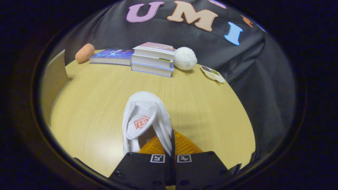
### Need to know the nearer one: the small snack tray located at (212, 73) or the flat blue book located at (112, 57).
flat blue book

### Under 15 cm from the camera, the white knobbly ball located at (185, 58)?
no

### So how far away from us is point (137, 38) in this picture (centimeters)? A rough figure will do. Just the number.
48

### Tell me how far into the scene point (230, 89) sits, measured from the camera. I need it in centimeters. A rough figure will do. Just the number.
47

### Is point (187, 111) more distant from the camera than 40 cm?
no

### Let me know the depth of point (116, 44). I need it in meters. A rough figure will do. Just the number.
0.48

